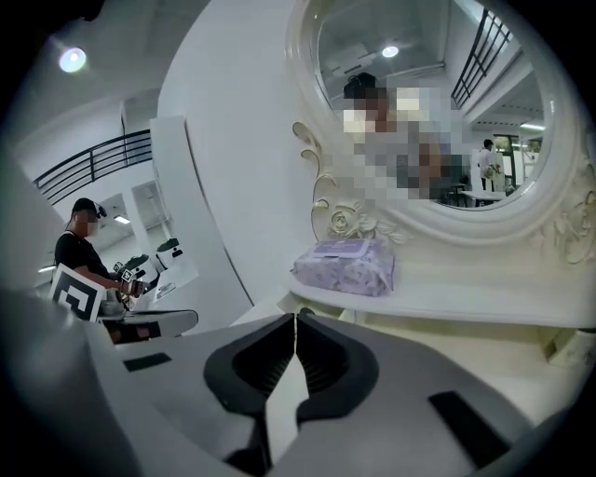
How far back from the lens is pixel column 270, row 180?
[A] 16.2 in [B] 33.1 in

[A]

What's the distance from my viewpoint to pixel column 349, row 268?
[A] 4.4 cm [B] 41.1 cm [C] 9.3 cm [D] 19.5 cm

[D]

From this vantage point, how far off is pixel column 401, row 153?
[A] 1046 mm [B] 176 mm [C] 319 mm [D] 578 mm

[B]

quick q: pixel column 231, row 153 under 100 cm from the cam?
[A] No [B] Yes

[B]

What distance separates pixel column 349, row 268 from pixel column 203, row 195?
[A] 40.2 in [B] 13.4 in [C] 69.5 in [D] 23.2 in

[A]

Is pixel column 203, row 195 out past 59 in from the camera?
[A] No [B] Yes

[A]

